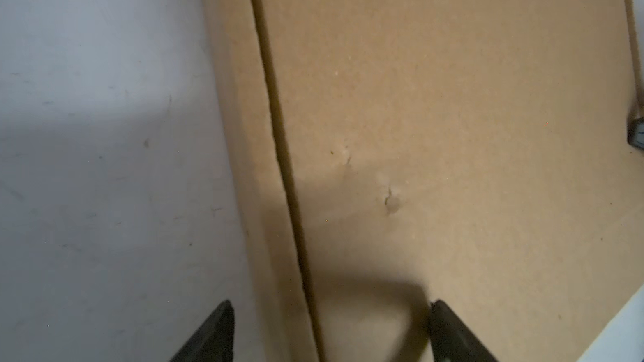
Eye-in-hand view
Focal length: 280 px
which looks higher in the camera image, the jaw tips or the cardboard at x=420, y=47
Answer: The cardboard at x=420, y=47
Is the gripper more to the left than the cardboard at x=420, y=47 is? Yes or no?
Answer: Yes
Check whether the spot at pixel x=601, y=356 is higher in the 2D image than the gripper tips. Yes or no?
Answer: No
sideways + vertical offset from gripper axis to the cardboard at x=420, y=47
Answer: Right: 1.3 inches, up: 3.0 inches
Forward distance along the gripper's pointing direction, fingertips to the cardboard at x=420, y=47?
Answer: Around 1.8 inches
